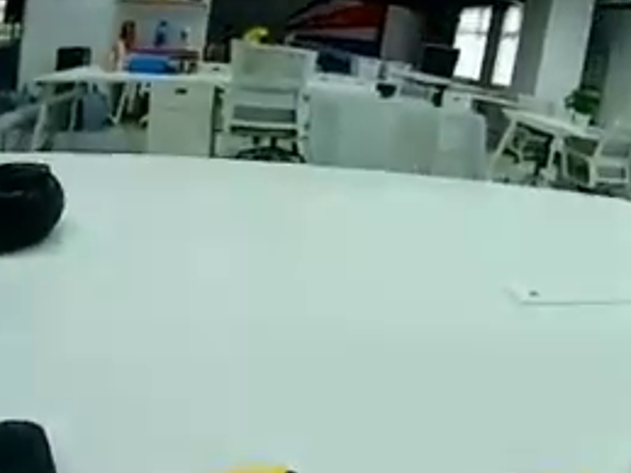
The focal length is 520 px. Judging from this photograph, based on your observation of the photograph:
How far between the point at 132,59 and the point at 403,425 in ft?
11.77

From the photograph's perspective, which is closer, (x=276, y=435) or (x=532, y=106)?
(x=276, y=435)

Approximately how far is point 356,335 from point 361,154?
2.544ft

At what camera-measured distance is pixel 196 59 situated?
3654 mm

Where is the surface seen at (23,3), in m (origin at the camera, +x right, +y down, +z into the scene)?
(-3.141, -2.388, 4.363)

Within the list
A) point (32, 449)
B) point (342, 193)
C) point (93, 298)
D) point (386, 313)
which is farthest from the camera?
point (342, 193)

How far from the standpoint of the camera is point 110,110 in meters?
4.72

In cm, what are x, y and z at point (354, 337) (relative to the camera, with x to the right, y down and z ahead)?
(3.5, 9.3, 46.8)

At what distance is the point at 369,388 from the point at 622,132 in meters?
3.99

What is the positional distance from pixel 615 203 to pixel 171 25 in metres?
3.39

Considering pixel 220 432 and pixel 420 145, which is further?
pixel 420 145

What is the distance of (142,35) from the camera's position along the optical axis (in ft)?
11.57

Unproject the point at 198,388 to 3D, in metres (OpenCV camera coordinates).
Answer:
(-0.091, 0.114, 0.374)

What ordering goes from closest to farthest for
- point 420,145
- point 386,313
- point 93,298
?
point 93,298
point 386,313
point 420,145

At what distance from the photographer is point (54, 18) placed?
14.560ft

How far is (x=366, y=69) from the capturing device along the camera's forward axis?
5.48 meters

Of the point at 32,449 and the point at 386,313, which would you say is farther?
the point at 386,313

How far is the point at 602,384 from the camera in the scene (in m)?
0.42

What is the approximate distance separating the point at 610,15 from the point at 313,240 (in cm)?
692.5

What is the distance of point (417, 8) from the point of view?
5491 millimetres

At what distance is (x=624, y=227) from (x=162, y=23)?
3.54 m

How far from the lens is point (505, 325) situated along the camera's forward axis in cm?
51.5

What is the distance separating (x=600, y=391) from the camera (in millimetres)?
407
